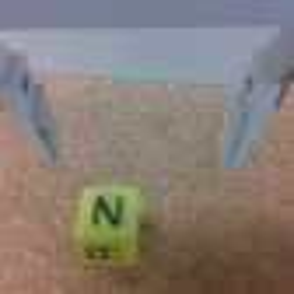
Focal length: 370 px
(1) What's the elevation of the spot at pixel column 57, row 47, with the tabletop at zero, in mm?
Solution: 17 millimeters
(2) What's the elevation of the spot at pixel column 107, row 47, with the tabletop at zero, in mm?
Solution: 18 millimeters
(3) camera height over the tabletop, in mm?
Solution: 214 millimeters
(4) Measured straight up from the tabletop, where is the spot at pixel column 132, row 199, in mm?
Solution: 34 millimeters
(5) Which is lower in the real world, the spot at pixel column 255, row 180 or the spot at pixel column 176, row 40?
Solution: the spot at pixel column 255, row 180
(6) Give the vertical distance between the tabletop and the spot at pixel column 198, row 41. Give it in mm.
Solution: 19 millimeters
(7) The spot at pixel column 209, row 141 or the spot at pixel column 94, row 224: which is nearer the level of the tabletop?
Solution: the spot at pixel column 209, row 141
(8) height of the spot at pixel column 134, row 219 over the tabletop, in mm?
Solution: 33 millimeters
